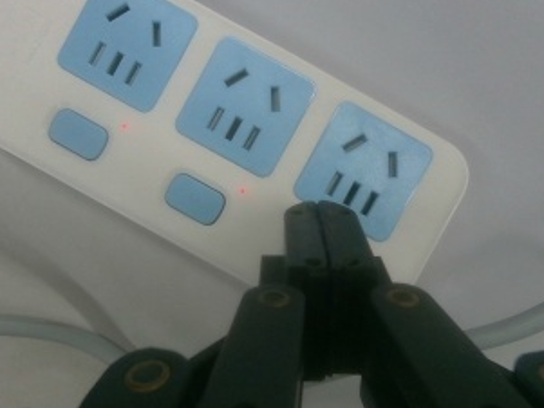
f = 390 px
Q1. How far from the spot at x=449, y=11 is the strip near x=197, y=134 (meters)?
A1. 0.110

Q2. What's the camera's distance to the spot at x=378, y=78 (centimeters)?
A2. 15.1

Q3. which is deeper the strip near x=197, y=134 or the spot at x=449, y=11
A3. spot at x=449, y=11

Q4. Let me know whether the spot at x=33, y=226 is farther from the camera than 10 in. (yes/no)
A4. no

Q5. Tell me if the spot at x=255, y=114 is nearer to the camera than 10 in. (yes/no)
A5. yes

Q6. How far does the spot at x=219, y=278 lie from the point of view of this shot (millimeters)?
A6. 153

